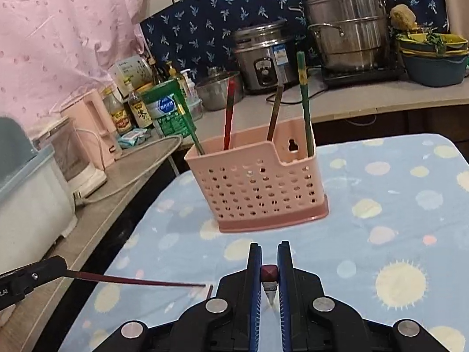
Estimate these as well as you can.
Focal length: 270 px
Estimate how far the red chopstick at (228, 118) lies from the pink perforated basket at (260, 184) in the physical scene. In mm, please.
approximately 104 millimeters
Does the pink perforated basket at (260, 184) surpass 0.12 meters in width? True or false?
true
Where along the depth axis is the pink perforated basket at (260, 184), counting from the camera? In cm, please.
approximately 39.4 centimeters
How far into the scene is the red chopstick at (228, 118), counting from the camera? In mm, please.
approximately 354 millimeters
